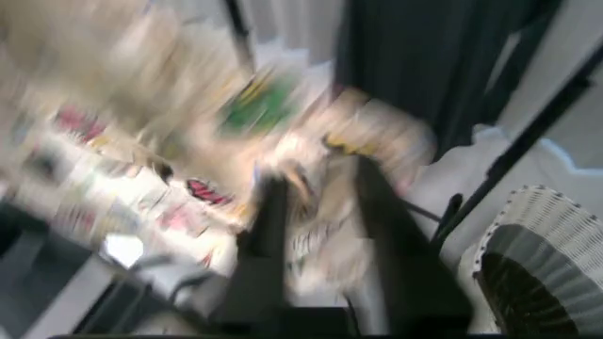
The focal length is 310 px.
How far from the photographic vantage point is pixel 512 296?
877 mm

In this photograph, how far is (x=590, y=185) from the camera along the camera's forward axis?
1.111 m

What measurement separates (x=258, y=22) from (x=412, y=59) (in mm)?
1322

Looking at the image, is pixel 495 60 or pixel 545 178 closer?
pixel 495 60

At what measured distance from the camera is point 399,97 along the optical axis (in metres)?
0.559

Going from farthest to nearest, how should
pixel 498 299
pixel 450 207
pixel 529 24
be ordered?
pixel 450 207, pixel 498 299, pixel 529 24

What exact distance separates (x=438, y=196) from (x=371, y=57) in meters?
0.843

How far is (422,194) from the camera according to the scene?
1.158 metres

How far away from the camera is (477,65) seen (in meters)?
0.548

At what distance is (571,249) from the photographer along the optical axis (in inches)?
26.68

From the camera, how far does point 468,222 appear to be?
1.088m

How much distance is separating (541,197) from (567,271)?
21.5 centimetres

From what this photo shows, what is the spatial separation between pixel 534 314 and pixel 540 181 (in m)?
0.554

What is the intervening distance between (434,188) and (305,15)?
0.946 meters

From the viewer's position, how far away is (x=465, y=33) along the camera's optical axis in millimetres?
476

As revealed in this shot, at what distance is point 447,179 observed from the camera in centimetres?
118.0

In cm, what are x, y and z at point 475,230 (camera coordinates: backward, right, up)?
(-107.2, 63.9, -21.9)

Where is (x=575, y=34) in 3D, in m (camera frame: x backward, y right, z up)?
(-0.844, 0.794, 0.385)

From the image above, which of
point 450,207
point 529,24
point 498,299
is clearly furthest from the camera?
point 450,207

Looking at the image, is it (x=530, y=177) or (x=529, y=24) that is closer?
(x=529, y=24)

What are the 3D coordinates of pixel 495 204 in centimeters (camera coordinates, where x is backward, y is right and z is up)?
(-111.2, 73.8, -13.3)

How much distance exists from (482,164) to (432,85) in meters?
0.830

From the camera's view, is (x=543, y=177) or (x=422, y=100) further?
(x=543, y=177)
